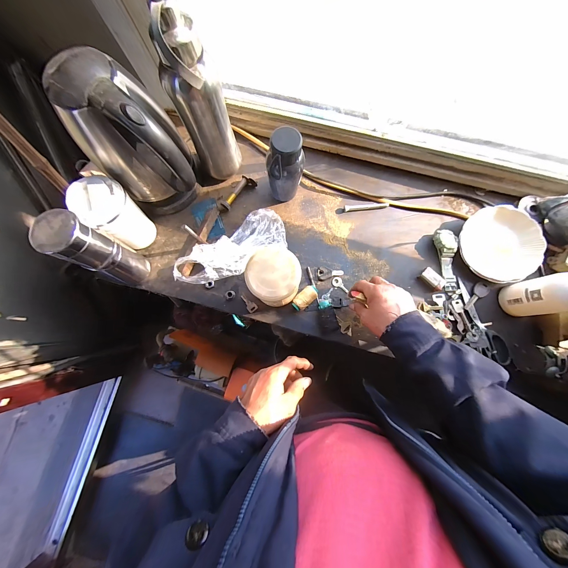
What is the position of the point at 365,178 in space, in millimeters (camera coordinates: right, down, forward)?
(173, -223, 527)

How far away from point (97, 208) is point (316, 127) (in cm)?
41.4

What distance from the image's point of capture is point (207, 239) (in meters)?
0.501

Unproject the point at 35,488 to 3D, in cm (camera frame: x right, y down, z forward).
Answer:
(-101.3, 83.5, 102.1)

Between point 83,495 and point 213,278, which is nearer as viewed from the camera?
point 213,278

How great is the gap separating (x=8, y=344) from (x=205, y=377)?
1.842 ft

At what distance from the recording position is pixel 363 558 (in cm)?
17.1

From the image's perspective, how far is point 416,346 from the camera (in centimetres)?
34.3

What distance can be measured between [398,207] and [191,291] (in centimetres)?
45.3

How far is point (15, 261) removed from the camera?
680 millimetres

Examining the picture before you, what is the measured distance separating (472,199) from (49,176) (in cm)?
89.6

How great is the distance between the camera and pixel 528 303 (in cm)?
42.8

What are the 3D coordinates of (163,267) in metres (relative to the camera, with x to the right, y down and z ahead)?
(-0.237, -0.032, 0.491)

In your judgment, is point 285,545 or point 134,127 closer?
point 285,545

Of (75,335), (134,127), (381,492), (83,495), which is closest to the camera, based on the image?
(381,492)

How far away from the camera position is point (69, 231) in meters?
0.316

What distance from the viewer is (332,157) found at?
533 mm

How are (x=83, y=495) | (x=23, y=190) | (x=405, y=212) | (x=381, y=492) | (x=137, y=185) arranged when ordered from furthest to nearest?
(x=83, y=495) → (x=23, y=190) → (x=405, y=212) → (x=137, y=185) → (x=381, y=492)

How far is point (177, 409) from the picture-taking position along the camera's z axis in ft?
3.695

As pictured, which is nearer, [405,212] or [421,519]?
[421,519]

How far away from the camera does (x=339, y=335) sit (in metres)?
0.472

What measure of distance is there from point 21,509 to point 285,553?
1.489m

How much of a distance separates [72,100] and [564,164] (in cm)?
77.2
